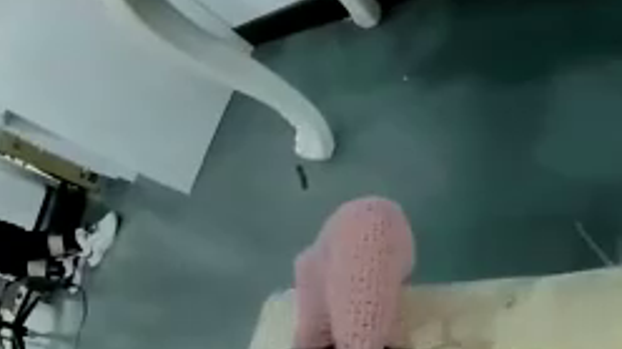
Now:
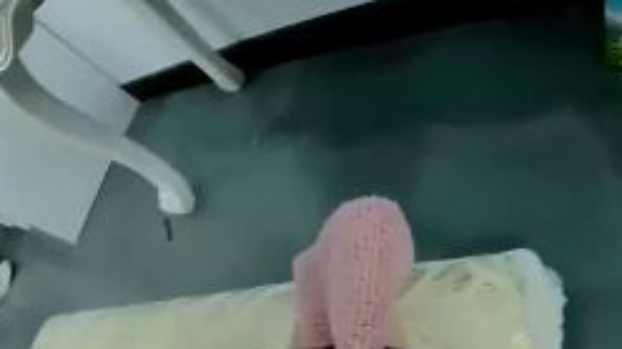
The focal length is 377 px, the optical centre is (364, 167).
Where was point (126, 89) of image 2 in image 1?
[239, 31]
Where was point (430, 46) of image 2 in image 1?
out of view
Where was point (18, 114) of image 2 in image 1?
[141, 34]
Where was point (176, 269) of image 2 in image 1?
[312, 222]
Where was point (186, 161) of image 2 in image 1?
[322, 101]
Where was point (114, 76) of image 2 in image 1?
[226, 18]
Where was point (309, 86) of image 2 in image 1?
[466, 18]
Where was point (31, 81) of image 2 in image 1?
out of view
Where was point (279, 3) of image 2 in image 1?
out of view
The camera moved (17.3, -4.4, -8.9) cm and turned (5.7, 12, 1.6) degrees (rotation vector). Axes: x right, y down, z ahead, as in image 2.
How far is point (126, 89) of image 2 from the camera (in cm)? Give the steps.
Match in image 1: (239, 31)
Lens distortion: too large to triangulate
Estimated depth ≈ 125.2 cm
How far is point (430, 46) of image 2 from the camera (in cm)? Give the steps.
Match in image 1: out of view, so can't triangulate
Estimated depth ≈ 76.6 cm
